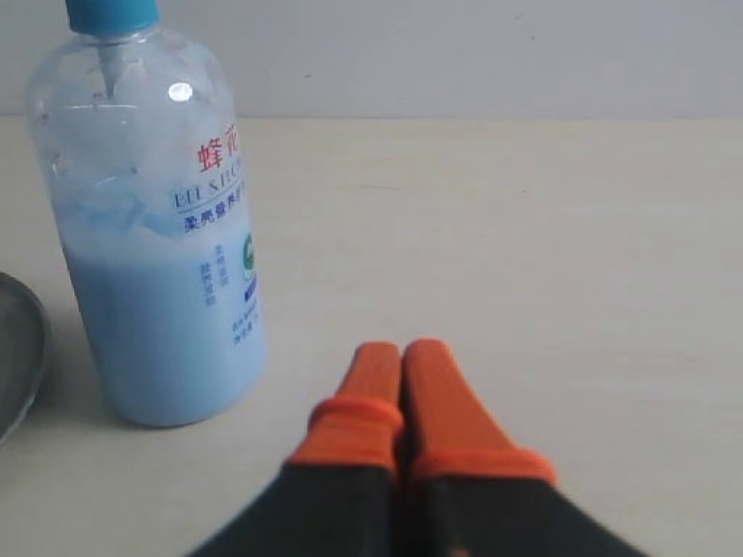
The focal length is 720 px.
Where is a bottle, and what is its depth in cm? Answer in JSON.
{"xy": [134, 130], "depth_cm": 29.5}
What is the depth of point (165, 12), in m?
0.661
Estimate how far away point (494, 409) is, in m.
0.376
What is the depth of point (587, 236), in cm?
51.5
